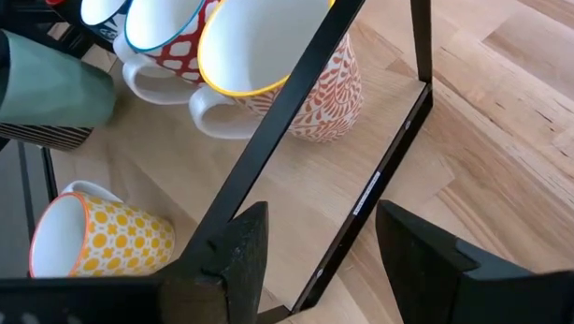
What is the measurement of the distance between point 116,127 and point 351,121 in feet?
1.010

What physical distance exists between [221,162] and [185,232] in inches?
4.38

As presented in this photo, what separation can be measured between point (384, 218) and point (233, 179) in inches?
2.07

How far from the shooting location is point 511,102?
23.4 cm

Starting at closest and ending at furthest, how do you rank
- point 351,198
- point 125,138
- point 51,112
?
point 351,198 → point 51,112 → point 125,138

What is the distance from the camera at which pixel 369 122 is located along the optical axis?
23.5cm

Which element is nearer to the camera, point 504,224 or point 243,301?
point 243,301

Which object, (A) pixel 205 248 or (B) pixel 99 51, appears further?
(B) pixel 99 51

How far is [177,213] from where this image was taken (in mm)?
364

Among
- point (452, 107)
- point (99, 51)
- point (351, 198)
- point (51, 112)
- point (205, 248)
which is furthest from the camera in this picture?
point (99, 51)

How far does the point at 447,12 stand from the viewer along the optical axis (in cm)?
27.9

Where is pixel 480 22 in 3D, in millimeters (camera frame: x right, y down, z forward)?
(171, -124, 262)

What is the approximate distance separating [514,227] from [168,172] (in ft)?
1.017

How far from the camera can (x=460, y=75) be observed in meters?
0.258

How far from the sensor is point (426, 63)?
200 millimetres

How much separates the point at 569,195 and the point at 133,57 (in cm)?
33.3

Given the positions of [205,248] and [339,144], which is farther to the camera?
[339,144]

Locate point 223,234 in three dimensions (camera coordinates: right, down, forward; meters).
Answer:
(-0.016, 0.018, 0.077)

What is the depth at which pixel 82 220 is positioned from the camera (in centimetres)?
29.7

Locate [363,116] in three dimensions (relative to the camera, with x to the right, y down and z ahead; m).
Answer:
(0.060, -0.036, 0.239)

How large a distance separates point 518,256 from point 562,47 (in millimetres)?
164

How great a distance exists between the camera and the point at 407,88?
0.229 m

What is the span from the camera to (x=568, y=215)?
0.200 meters
